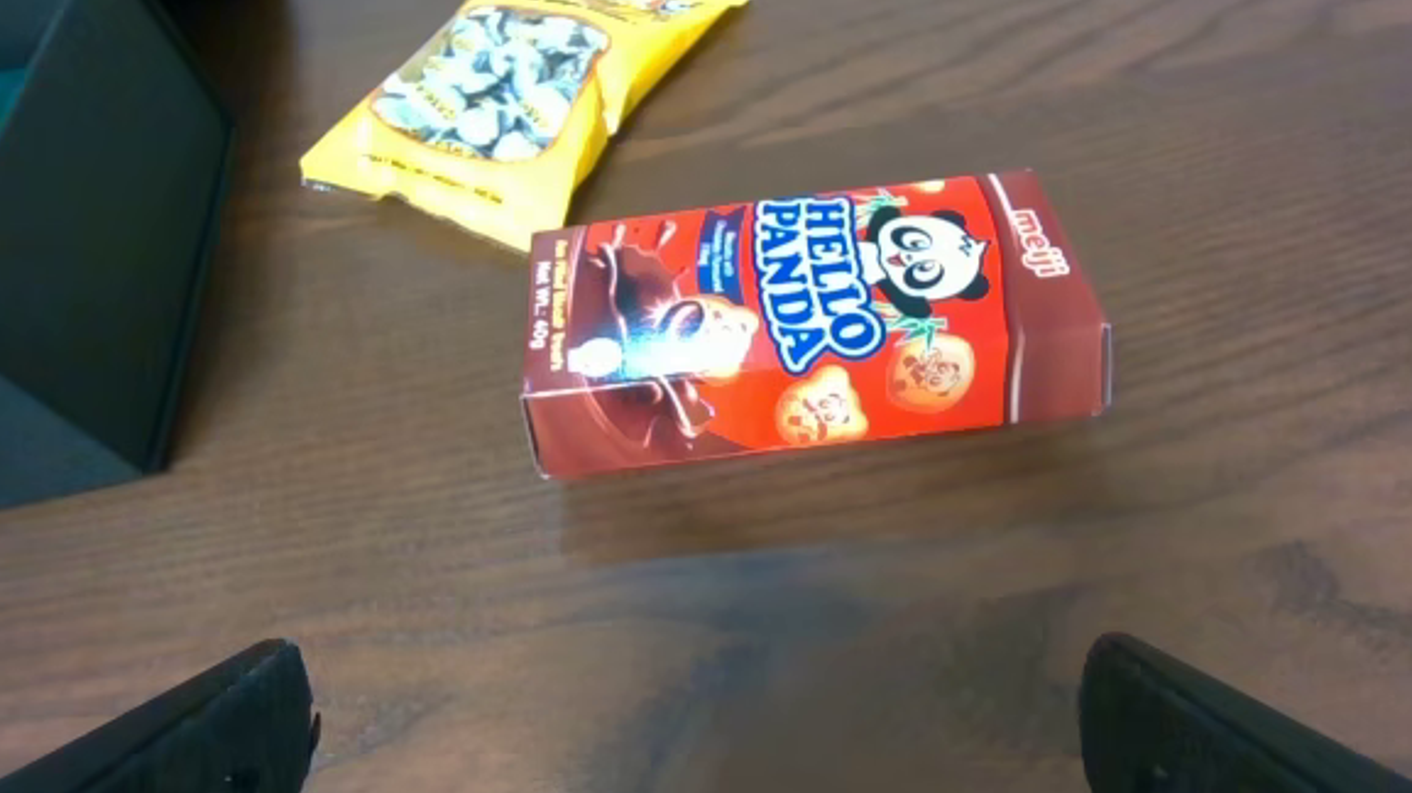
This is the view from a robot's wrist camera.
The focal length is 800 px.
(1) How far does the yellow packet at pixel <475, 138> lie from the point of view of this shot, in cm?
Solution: Approximately 28 cm.
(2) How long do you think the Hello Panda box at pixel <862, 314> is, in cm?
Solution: It measures roughly 14 cm.
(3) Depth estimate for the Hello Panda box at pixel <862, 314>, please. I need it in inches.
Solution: Close to 8 in.
